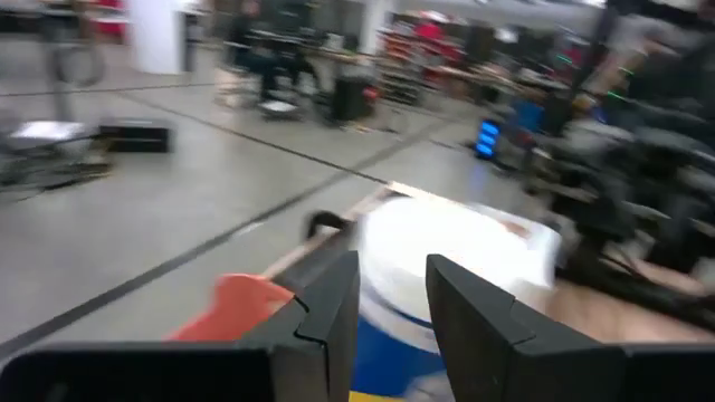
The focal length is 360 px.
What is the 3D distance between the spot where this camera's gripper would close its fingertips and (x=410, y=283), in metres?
0.087

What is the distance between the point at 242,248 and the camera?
6.309 feet

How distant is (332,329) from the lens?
0.063 m

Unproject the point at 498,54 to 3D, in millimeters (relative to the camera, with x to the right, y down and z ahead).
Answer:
(1826, -1987, 4756)

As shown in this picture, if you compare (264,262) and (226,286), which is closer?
(226,286)

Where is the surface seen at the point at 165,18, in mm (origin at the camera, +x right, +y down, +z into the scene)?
(-2568, -2453, 4723)

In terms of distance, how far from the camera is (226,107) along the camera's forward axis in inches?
170.75

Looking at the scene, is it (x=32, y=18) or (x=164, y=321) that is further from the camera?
(x=32, y=18)

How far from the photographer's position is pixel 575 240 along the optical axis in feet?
1.905

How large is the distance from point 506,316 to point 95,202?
257.5 centimetres

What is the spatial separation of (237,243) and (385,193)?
141.3 cm

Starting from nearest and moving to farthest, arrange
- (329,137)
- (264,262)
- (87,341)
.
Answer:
(87,341) < (264,262) < (329,137)

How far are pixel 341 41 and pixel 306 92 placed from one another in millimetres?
969

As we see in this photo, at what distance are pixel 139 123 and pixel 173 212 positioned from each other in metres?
1.137

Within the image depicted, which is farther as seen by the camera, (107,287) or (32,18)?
(32,18)

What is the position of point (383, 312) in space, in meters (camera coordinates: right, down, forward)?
(0.013, 0.062, 0.207)

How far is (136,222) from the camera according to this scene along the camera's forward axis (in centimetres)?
198.2

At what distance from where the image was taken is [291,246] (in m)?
2.012

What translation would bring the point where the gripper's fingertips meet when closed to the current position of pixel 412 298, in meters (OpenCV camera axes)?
(0.018, 0.031, 0.084)

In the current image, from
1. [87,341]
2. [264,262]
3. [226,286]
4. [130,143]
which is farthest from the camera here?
[130,143]

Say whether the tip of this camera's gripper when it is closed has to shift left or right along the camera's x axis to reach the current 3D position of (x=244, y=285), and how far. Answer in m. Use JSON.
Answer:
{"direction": "left", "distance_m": 0.125}

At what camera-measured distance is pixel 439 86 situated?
529.6 centimetres

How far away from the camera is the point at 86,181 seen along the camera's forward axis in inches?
90.54

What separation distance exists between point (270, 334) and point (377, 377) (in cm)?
18.8

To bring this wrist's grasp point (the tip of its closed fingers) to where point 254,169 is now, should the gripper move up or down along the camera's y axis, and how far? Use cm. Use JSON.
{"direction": "up", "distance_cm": 30.1}

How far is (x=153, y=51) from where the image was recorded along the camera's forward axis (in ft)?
15.956

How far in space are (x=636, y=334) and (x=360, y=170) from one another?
110.42 inches
